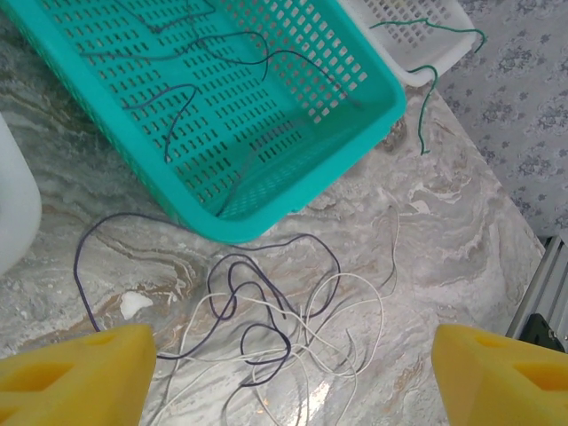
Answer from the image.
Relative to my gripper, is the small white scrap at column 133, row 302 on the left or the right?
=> left
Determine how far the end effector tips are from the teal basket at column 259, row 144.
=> 28.7 cm
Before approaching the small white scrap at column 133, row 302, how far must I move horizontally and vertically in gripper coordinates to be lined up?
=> left: 11.5 cm, down: 9.5 cm
